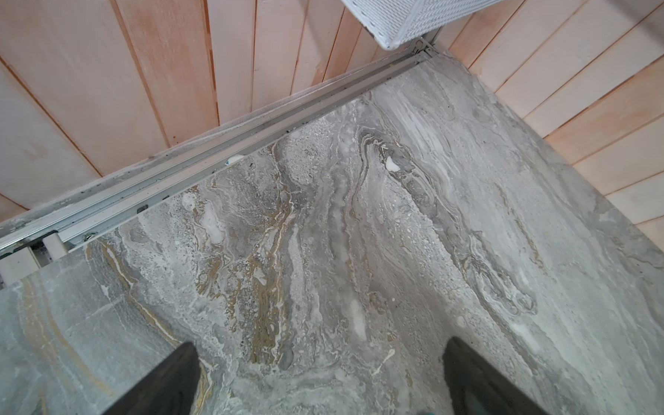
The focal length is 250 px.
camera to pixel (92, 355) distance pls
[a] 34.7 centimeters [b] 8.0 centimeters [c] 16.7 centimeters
[c]
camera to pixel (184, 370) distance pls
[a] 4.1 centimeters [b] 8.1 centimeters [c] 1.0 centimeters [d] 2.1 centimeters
[b]
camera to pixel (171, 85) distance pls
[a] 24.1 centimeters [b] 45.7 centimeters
[a]
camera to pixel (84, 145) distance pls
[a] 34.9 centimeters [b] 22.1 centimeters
[b]
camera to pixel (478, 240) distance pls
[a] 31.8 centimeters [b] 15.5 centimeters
[a]
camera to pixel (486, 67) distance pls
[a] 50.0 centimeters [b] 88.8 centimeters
[a]
